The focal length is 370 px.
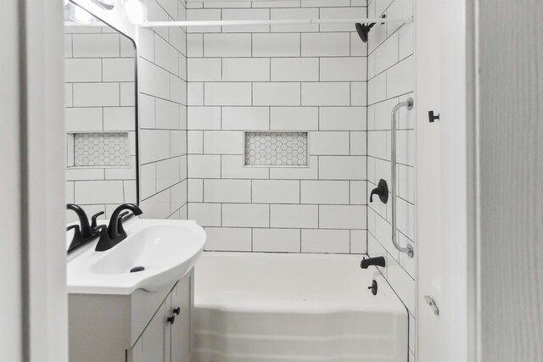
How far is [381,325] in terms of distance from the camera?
6.19 ft

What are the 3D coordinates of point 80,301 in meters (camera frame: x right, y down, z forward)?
(-0.55, 0.35, 1.06)

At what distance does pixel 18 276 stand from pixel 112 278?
0.80 m

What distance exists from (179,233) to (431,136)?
116 cm

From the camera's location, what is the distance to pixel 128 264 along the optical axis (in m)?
1.48

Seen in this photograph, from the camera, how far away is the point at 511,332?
48 cm

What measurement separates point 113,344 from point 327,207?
1.90m

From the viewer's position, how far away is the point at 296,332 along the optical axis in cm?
187

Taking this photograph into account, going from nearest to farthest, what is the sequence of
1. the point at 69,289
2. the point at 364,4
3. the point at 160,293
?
the point at 69,289 → the point at 160,293 → the point at 364,4

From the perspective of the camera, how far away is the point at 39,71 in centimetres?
36

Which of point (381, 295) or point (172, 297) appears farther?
point (381, 295)

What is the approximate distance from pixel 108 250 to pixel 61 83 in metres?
1.11

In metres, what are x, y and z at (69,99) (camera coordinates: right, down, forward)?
(-0.71, -0.29, 1.29)

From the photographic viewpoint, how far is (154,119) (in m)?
2.10

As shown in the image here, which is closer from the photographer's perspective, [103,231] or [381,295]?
[103,231]

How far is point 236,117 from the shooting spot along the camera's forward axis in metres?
2.71

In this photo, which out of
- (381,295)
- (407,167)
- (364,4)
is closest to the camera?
(407,167)

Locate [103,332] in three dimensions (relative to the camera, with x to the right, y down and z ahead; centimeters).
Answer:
(-49, 44, 107)

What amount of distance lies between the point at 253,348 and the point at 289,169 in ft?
4.22

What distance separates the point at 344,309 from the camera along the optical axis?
190 centimetres

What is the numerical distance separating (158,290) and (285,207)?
1597 mm

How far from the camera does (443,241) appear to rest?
0.59 m
